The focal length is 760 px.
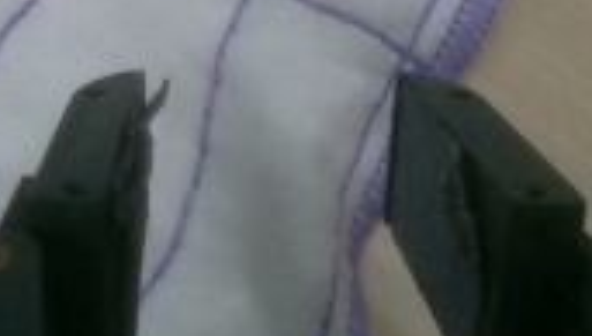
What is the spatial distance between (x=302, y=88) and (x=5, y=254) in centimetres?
8.9

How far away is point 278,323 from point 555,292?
0.211 feet

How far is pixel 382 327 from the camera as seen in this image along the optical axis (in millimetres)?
134

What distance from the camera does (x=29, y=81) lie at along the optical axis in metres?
0.145

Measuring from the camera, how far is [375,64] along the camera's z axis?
0.490 feet

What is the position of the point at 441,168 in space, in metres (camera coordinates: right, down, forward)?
(0.016, 0.000, 0.089)

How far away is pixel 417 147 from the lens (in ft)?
0.315

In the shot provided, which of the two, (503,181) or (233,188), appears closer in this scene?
(503,181)

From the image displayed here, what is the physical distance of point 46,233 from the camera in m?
0.070

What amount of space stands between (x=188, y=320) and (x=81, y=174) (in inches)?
2.51

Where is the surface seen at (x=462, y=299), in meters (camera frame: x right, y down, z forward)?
(0.017, 0.013, 0.083)

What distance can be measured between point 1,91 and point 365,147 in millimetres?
72

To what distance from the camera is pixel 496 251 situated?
7.6 cm

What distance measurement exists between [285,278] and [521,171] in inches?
2.54

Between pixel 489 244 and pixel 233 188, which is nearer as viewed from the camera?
pixel 489 244

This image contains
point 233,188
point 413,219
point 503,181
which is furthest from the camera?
point 233,188

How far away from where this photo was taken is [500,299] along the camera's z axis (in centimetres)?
7.7

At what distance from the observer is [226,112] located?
145mm

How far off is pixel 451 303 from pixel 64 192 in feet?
0.141

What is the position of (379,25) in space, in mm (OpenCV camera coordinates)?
(16, -29, 152)

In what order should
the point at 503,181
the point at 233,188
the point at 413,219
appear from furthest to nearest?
1. the point at 233,188
2. the point at 413,219
3. the point at 503,181

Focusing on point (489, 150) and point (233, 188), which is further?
point (233, 188)

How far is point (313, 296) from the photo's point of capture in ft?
0.442
